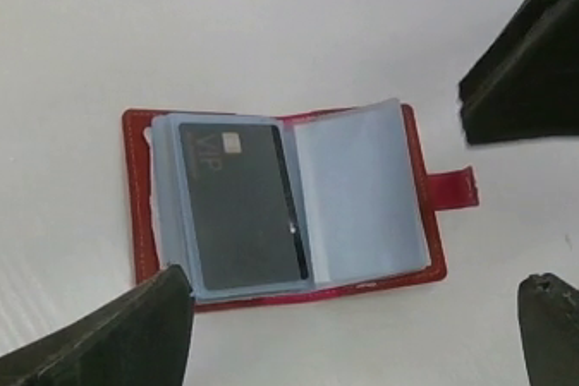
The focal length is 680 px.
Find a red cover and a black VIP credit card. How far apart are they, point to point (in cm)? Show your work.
Red cover: pixel (451, 189), depth ~ 36.0 cm
Black VIP credit card: pixel (236, 167), depth ~ 33.7 cm
Difference in the image plane ~ 11.0 cm
Depth difference = 36.0 - 33.7 = 2.3 cm
Total distance = sqrt(difference in the image plane**2 + depth difference**2) = sqrt(11.0**2 + 2.3**2) = 11.2 cm
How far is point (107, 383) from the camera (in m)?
0.103
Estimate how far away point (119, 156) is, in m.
0.323
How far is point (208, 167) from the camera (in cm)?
32.9
